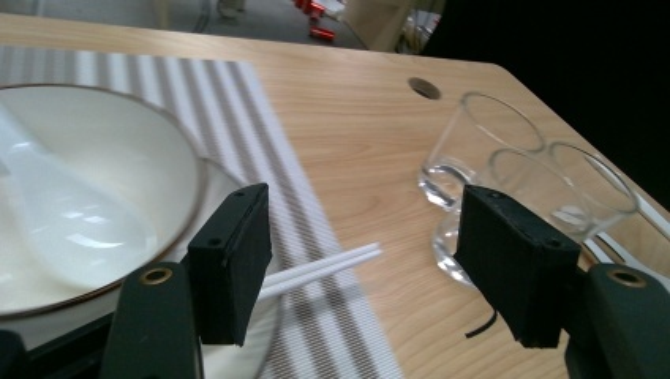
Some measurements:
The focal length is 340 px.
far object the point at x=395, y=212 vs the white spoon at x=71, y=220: the point at x=395, y=212
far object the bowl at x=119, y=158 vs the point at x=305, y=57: the point at x=305, y=57
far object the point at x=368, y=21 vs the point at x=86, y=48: the point at x=368, y=21
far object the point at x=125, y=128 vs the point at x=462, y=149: the point at x=462, y=149
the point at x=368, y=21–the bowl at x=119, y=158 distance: 2193mm
